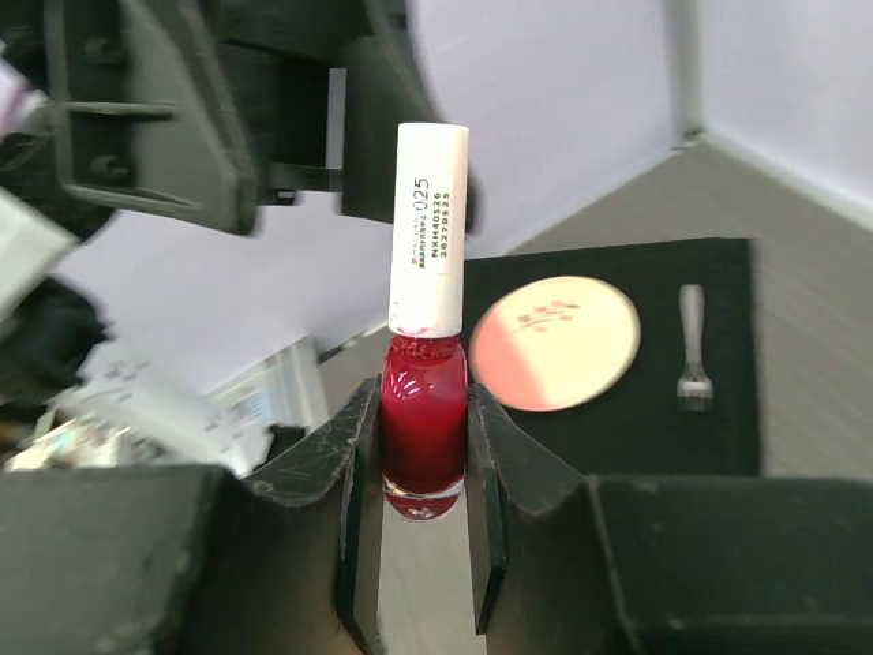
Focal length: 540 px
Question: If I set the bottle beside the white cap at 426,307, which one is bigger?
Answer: the bottle

